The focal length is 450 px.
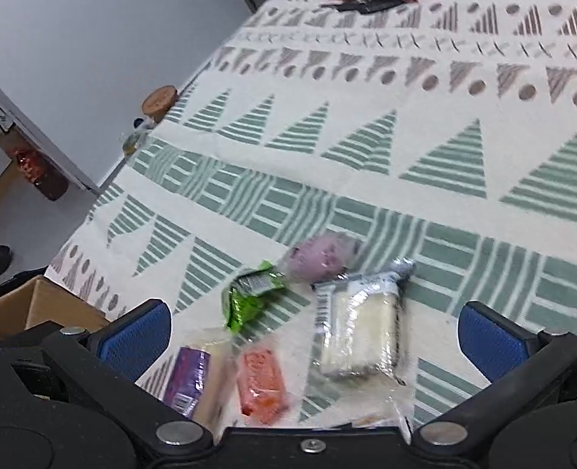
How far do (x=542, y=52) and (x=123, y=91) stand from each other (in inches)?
56.04

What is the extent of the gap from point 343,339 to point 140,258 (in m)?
0.276

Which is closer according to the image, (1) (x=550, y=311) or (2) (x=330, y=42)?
(1) (x=550, y=311)

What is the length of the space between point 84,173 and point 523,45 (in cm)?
144.0

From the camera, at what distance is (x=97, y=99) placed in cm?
139.2

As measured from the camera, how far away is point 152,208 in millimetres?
503

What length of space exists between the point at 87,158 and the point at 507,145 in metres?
1.438

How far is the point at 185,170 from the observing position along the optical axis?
508 mm

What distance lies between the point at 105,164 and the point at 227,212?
48.49 inches

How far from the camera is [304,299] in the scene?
32.2 cm

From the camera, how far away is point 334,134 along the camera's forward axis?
400mm

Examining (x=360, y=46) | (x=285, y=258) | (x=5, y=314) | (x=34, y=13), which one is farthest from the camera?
(x=34, y=13)

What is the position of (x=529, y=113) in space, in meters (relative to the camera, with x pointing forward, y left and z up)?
(0.298, -0.182, 0.089)

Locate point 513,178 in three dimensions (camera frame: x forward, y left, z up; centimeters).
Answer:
(27.7, -15.2, 3.6)

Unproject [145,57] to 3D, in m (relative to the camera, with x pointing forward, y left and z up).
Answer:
(1.458, 0.517, 0.616)

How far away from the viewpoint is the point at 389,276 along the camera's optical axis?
0.264 m

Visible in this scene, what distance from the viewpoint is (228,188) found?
0.444 metres

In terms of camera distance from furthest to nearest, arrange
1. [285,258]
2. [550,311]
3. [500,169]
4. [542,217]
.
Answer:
[285,258] → [500,169] → [542,217] → [550,311]

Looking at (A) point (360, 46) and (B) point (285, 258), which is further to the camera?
(A) point (360, 46)

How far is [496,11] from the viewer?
1.251 ft

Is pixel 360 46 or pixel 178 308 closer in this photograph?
pixel 178 308

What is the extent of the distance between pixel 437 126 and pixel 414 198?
74 mm

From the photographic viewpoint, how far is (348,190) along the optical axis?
0.355m
